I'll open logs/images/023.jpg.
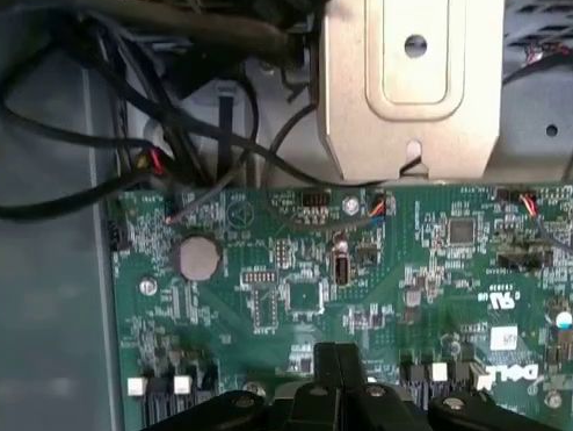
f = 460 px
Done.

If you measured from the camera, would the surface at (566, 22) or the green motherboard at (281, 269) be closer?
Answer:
surface at (566, 22)
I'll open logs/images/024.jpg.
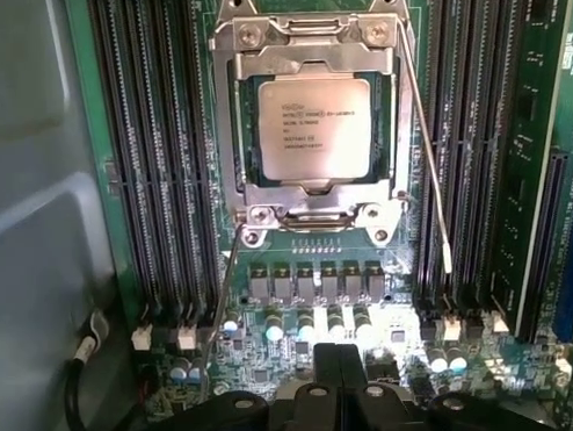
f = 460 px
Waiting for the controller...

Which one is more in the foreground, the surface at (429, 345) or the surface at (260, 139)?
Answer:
surface at (260, 139)
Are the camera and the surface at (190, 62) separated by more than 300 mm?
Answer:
no
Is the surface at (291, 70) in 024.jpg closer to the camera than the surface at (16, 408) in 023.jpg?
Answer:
no
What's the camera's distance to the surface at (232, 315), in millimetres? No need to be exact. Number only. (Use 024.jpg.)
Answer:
213
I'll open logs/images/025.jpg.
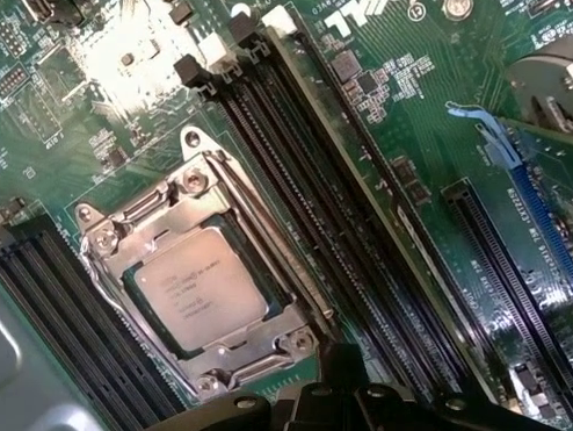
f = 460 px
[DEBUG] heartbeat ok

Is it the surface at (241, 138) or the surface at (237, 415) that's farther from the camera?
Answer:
surface at (241, 138)
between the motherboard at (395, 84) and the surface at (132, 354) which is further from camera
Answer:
surface at (132, 354)
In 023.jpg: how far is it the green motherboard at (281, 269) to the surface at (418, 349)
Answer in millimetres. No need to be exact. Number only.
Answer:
77
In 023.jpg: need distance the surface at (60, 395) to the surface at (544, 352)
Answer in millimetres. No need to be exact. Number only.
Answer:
216
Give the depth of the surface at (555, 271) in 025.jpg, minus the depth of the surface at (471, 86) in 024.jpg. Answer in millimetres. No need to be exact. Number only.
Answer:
-27
